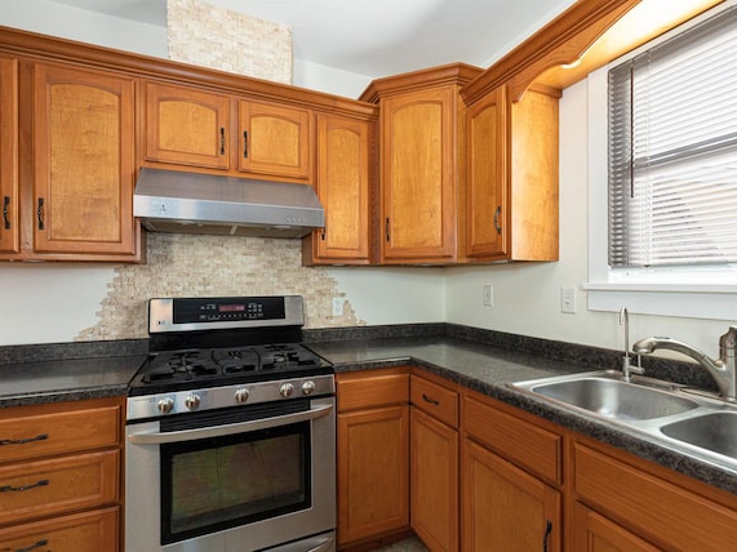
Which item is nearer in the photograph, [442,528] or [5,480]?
[5,480]

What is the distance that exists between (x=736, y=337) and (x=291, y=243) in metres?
1.99

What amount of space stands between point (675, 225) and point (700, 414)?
699 mm

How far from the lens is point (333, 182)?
2.18 metres

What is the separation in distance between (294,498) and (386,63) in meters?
2.47

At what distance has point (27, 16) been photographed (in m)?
1.89

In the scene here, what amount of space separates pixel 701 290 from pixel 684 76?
779 millimetres

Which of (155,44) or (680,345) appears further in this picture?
(155,44)

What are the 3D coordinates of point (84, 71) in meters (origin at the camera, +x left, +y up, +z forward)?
(1.23, 0.88, 1.71)

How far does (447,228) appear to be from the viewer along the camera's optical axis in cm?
205

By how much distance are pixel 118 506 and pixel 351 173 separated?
1.81 metres

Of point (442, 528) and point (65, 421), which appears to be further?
point (442, 528)

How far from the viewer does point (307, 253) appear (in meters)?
2.25

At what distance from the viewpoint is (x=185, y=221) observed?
5.67ft

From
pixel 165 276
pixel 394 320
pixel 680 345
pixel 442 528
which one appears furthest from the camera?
pixel 394 320

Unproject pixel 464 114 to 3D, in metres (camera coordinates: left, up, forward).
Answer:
(-0.50, 0.84, 2.07)

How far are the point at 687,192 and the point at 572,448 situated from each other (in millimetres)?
1019

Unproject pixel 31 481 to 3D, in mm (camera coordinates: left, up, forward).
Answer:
(1158, -707, 1360)

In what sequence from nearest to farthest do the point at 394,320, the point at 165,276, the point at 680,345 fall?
the point at 680,345 → the point at 165,276 → the point at 394,320

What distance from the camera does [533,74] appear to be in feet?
5.49

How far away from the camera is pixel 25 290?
6.09ft

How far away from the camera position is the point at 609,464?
101cm

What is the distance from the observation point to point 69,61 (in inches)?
66.5
